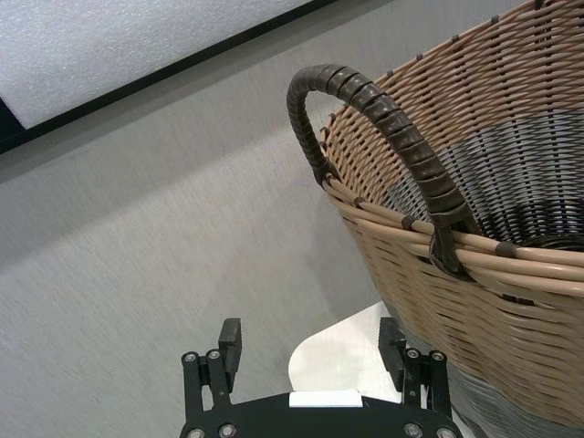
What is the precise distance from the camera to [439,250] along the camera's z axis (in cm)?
14.9

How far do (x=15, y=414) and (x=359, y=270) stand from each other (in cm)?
57.3

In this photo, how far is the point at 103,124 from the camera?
1.387 ft

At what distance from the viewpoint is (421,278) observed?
0.188 metres

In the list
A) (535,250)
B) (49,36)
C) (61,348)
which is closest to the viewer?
(535,250)

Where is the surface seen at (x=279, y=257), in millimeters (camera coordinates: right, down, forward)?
(-13, 56, 572)

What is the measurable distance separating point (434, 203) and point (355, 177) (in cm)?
25.6

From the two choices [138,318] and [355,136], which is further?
[138,318]

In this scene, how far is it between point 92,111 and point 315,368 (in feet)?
1.381

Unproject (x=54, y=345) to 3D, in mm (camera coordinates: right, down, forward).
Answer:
(-331, 174, 503)

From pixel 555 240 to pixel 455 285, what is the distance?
1.312 feet

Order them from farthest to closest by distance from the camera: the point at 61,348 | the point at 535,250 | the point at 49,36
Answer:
the point at 61,348
the point at 49,36
the point at 535,250

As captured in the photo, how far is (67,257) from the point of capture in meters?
0.466

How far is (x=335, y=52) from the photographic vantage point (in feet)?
1.579

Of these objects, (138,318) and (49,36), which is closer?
(49,36)

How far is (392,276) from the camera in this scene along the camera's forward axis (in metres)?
0.223

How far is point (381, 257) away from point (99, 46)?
369mm

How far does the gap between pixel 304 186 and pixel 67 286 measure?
0.356 metres

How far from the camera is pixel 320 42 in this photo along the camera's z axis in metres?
0.470

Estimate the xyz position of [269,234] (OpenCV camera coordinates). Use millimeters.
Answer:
(-28, 19, 551)

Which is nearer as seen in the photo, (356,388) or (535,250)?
(535,250)

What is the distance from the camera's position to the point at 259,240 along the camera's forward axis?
1.802 ft

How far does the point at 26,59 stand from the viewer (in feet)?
1.188
